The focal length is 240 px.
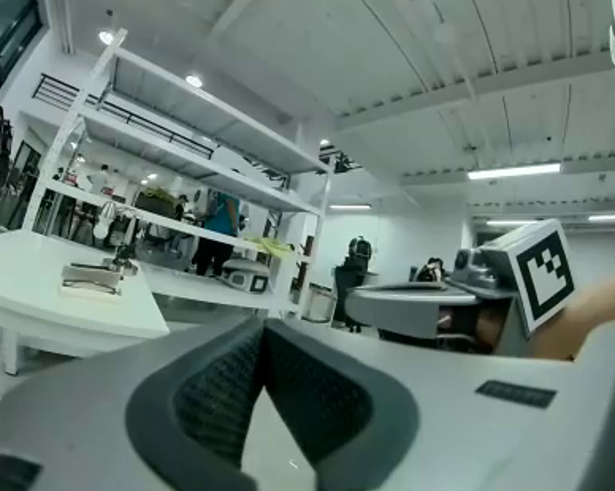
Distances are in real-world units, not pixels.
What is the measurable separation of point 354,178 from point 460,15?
376.1cm

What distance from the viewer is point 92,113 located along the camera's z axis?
0.77 meters

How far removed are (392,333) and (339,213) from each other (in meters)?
5.60

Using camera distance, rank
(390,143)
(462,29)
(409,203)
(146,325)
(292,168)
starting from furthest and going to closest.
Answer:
1. (409,203)
2. (390,143)
3. (292,168)
4. (462,29)
5. (146,325)

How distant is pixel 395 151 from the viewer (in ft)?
11.29

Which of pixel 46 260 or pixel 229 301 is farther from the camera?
pixel 229 301

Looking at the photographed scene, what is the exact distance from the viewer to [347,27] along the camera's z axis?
1.47m

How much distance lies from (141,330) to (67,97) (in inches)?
267.81

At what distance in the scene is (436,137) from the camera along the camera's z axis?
2.82 meters

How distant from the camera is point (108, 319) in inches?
16.22

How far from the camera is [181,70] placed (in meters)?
3.02

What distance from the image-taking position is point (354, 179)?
16.038ft

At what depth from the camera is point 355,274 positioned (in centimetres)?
348.8

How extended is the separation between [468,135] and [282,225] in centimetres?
260.5

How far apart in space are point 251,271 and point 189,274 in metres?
0.52

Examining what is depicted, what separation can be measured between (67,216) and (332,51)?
14.098 ft

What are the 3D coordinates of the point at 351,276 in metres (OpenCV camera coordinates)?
(0.613, 0.439, 3.441)

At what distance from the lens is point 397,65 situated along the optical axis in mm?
1809

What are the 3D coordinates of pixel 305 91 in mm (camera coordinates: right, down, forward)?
(22, -1789, 2426)

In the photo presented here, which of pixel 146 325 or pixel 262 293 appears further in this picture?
pixel 262 293

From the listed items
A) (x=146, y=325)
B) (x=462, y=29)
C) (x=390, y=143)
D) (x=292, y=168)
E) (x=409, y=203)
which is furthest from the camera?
(x=409, y=203)

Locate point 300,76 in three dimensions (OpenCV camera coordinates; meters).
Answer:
(-0.023, -1.798, 2.169)

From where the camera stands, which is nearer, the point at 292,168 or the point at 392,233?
the point at 292,168
